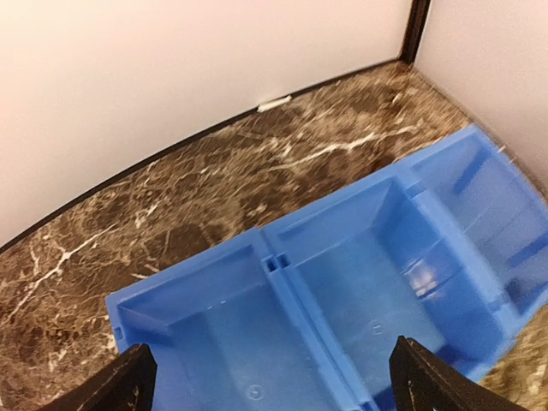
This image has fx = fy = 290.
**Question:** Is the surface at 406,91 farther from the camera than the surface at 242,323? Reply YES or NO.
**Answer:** YES

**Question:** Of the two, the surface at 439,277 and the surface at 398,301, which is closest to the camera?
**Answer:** the surface at 439,277

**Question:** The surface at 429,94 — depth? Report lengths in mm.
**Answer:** 497 millimetres

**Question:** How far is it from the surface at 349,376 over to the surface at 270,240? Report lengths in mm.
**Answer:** 128 millimetres

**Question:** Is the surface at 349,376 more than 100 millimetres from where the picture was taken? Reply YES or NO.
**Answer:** YES

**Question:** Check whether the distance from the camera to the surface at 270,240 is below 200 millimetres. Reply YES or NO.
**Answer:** NO

